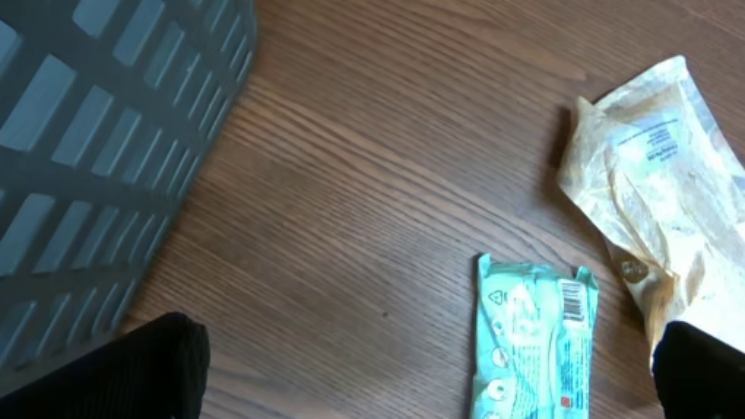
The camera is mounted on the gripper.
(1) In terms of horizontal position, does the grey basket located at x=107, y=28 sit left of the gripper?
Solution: yes
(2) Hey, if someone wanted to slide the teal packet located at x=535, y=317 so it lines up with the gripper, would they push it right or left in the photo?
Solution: left
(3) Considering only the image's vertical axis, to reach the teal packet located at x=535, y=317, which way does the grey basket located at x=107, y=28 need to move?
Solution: down
